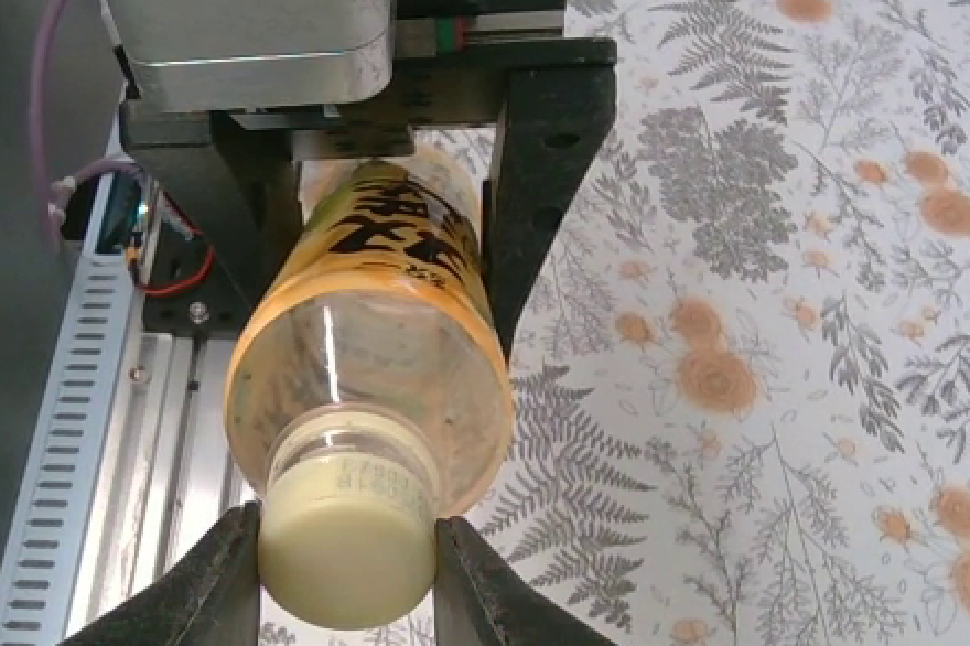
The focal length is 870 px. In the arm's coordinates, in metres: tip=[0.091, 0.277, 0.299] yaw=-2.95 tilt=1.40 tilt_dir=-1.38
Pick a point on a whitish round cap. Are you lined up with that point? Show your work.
Whitish round cap: at (347, 514)
Going straight down, the gripper lands at: (349, 533)
Error right in the picture ~ 0.001 m
Error up in the picture ~ -0.002 m
Picture right, in the arm's axes = (cos(yaw), sin(yaw)) = (cos(-2.95), sin(-2.95)) = (-0.982, -0.190)
Picture up, in the arm's axes = (-sin(yaw), cos(yaw)) = (0.190, -0.982)
Move = error right * picture right + error up * picture up = 0.001 * (-0.982, -0.190) + (-0.002) * (0.190, -0.982) = (-0.001, 0.002) m
New position = tip + move = (0.091, 0.277) + (-0.001, 0.002) = (0.090, 0.279) m
Distance to move = sqrt((-0.001)**2 + 0.002**2) = 0.002 m
Lined up (within 0.02 m)? 0.002 < 0.02, so yes
